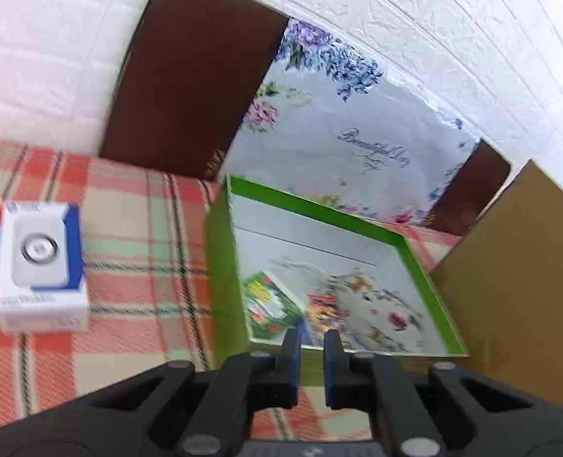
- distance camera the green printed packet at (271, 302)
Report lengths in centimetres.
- The green printed packet at (271, 302) sits about 34.1 centimetres away.
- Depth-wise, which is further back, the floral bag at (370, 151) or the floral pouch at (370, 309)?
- The floral bag is the more distant one.
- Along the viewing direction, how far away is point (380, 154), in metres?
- It's 0.590 metres away.
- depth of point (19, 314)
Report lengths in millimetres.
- That's 207 millimetres.
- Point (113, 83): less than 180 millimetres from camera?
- nope
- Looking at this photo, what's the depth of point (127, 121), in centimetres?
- I'd say 41.7 centimetres.
